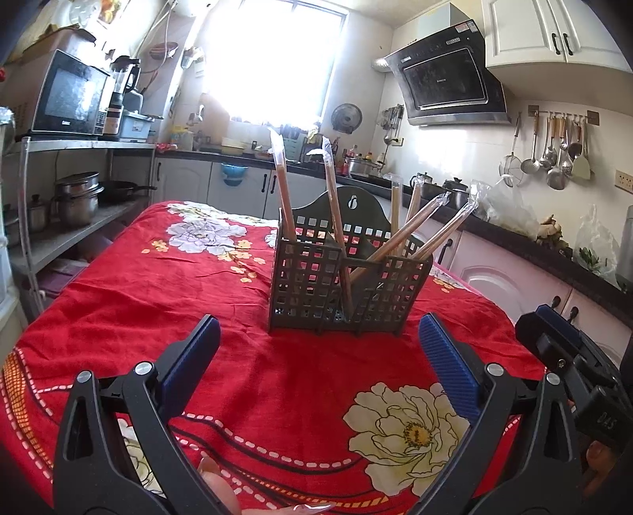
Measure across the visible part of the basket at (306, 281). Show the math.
Real size ≈ 17.6 cm
Opposite edges: (348, 330), (356, 187)
Size in pixels = sqrt((356 - 348)^2 + (330 - 187)^2) = 143 px
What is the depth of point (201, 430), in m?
0.121
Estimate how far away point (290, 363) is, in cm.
21.3
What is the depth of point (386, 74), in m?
1.974
